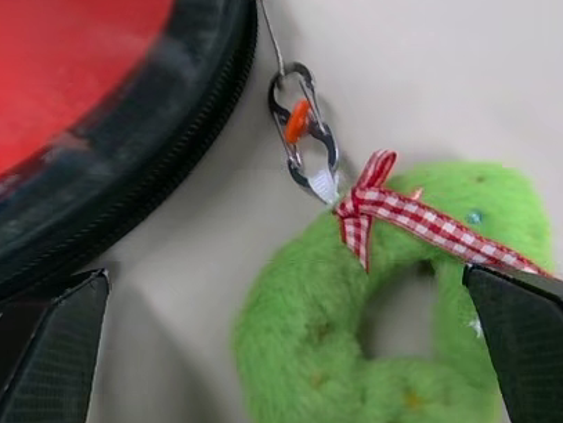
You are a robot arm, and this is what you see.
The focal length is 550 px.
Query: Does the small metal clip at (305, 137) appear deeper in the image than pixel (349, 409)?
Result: yep
